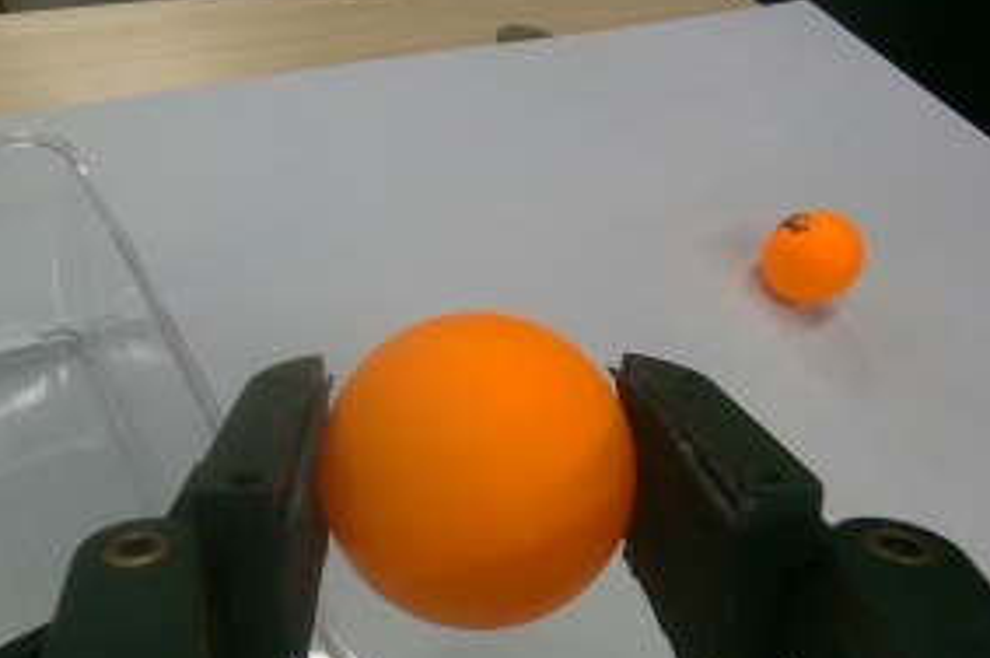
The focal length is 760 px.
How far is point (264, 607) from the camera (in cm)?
7.3
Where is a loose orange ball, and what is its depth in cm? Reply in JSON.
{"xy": [816, 257], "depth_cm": 31.7}
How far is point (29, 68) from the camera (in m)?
0.347
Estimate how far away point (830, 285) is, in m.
0.321
